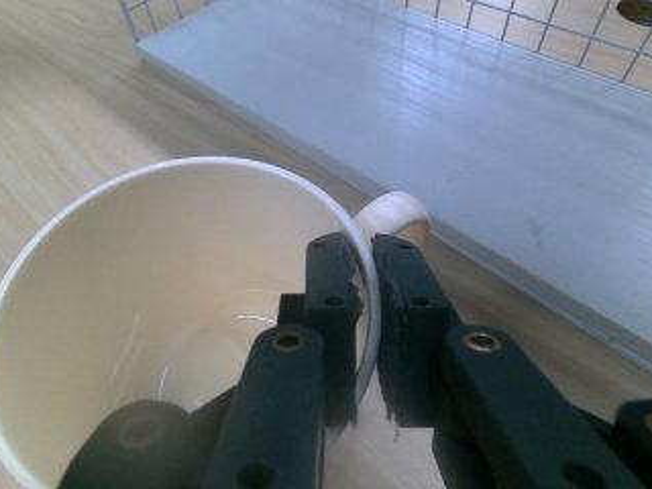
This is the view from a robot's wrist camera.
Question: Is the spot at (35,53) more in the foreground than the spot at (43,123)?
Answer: no

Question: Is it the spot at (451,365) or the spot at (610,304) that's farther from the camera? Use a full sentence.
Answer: Depth comparison of the spot at (451,365) and the spot at (610,304): the farther is the spot at (610,304).

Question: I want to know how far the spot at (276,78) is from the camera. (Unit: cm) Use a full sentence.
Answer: From the lens, the spot at (276,78) is about 27.8 centimeters away.

